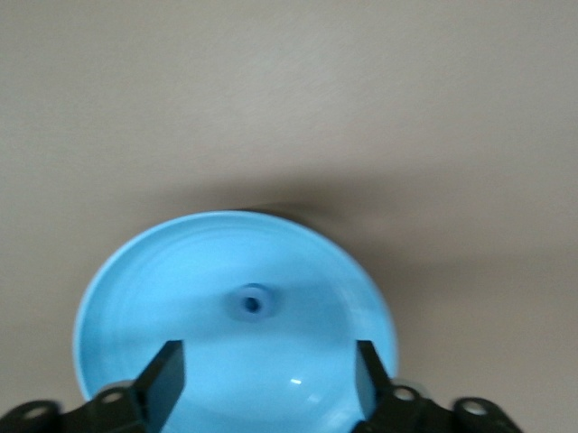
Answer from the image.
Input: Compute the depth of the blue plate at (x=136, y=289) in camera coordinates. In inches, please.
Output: 8.6
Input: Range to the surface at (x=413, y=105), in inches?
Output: 8.2
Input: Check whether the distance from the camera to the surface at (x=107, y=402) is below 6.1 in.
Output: yes
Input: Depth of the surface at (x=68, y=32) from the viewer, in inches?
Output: 7.8
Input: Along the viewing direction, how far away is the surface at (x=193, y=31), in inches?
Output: 7.8
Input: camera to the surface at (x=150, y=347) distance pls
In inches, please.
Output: 9.1
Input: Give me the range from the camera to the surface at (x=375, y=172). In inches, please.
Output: 8.5
